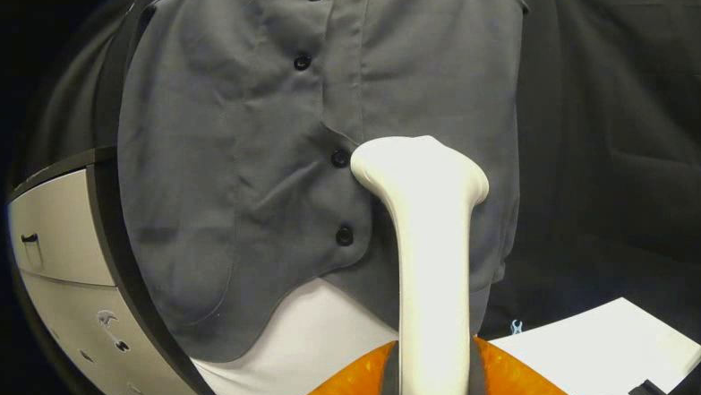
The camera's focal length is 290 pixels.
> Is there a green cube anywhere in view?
No, there isn't.
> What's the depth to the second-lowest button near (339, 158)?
It's about 24.7 cm away.
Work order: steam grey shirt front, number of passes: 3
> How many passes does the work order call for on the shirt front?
3 passes
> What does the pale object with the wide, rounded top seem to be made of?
Smooth plastic, it seems
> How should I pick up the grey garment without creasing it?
Lift it gently by the shoulders and let it hang straight.
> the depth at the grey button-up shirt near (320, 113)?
Roughly 24.4 cm from the viewpoint.
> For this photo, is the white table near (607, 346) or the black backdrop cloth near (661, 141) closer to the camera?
It looks like the white table is nearer.
